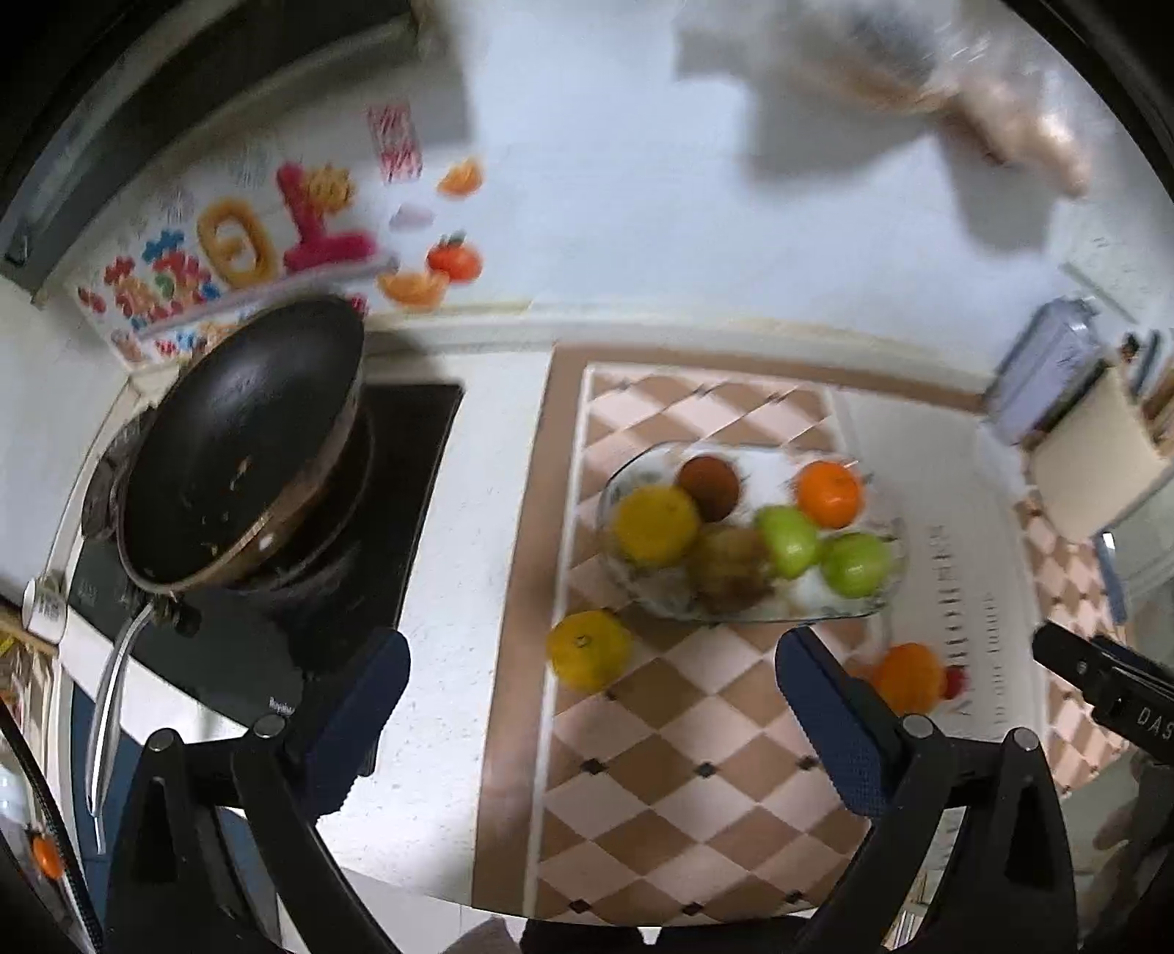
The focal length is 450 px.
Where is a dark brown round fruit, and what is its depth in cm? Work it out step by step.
Location: (708, 486)
Endpoints: (692, 458), (732, 512)
Size in pixels = √((732 - 692)² + (512 - 458)²) = 67 px
Actual size ≈ 5.3 cm
Depth = focal length · actual size / size in pixels = 450 · 5.3 / 67 = 35.6 cm
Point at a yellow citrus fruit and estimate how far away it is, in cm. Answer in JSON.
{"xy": [589, 649], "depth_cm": 28.2}
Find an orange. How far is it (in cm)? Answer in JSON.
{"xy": [829, 493], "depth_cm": 33.6}
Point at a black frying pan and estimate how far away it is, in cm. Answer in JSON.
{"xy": [235, 448], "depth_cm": 37.0}
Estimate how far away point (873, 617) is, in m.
0.33
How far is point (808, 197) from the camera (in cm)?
31.0
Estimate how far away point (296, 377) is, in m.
0.38
